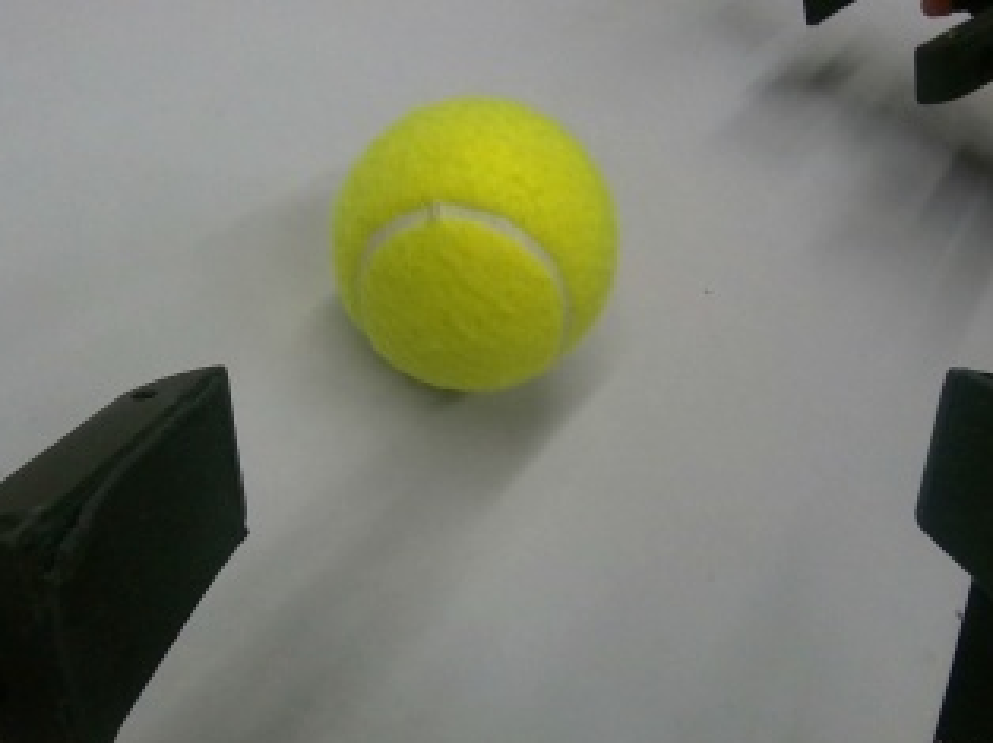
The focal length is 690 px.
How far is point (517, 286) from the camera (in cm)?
13.5
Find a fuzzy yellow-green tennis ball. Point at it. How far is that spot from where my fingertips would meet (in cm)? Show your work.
Where the fingertips would meet: pixel (567, 391), depth ~ 11.2 cm
Fuzzy yellow-green tennis ball: pixel (475, 229), depth ~ 13.1 cm
Ahead = object depth - fingertip depth = 13.1 - 11.2 = 1.9 cm
Right of the fingertips ~ -1.6 cm
Down from the fingertips ~ -3.1 cm
Straight-line distance = sqrt(ahead**2 + right**2 + down**2) = sqrt(1.9**2 + (-1.6)**2 + (-3.1)**2) = 4.0 cm
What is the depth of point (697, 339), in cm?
21.9
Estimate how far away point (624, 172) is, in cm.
25.1
